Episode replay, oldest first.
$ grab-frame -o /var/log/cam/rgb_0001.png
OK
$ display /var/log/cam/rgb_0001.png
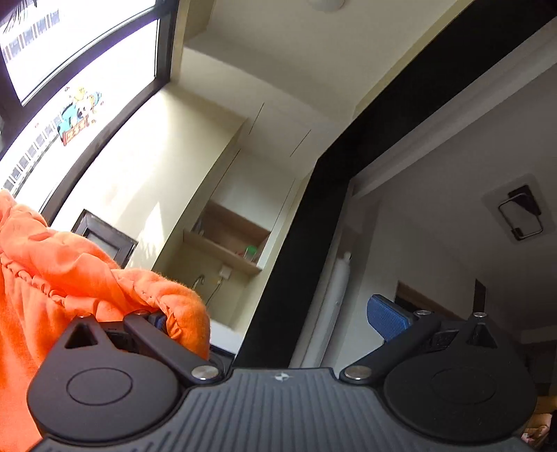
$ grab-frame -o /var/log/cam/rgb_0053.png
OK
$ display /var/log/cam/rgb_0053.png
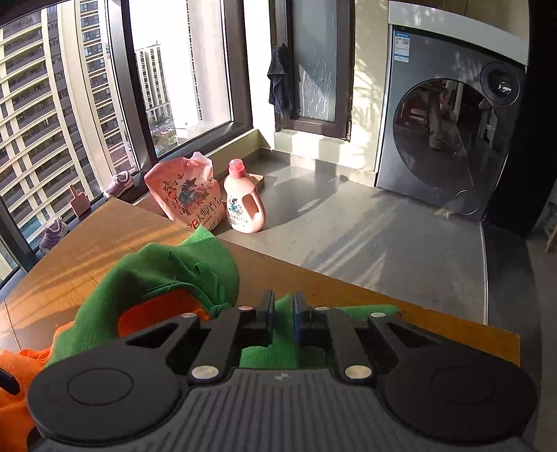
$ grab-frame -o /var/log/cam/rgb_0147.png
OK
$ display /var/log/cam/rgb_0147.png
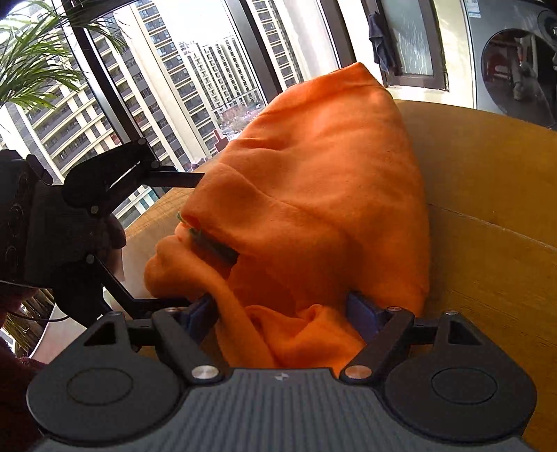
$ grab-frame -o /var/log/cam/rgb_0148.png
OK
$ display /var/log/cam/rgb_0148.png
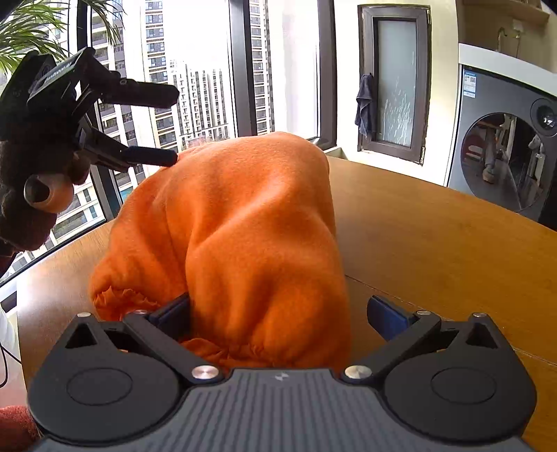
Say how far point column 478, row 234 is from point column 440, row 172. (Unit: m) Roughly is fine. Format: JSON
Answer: {"result_m": 1.3}
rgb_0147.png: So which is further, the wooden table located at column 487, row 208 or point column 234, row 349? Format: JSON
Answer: {"result": "wooden table located at column 487, row 208"}
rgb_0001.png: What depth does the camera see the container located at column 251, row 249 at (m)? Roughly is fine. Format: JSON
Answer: {"result_m": 1.9}
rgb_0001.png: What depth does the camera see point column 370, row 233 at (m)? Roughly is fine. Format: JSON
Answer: {"result_m": 2.5}
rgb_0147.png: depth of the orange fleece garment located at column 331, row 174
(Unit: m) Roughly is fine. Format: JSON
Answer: {"result_m": 0.2}
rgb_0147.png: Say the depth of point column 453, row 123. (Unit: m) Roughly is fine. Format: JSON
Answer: {"result_m": 0.3}
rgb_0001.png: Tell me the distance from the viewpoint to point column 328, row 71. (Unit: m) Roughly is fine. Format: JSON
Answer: {"result_m": 1.4}
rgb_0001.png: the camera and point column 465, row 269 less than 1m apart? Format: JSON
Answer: {"result": false}
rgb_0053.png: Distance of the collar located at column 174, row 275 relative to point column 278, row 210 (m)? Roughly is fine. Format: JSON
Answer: {"result_m": 1.0}
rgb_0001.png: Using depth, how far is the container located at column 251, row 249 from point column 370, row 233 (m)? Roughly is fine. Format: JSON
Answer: {"result_m": 1.2}
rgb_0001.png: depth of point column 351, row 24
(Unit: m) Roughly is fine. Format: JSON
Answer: {"result_m": 1.1}
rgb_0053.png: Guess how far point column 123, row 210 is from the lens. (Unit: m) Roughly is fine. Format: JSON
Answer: {"result_m": 0.4}
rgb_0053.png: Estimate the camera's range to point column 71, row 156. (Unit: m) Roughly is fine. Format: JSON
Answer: {"result_m": 0.8}
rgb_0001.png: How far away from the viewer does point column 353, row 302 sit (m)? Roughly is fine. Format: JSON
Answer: {"result_m": 2.2}
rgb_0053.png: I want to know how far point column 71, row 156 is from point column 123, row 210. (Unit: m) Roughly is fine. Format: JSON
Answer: {"result_m": 0.8}
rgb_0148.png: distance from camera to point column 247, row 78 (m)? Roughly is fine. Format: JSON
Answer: {"result_m": 1.0}
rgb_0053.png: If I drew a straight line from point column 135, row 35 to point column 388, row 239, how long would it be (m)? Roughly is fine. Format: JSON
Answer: {"result_m": 1.3}
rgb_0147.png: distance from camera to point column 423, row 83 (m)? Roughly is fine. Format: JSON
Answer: {"result_m": 1.2}
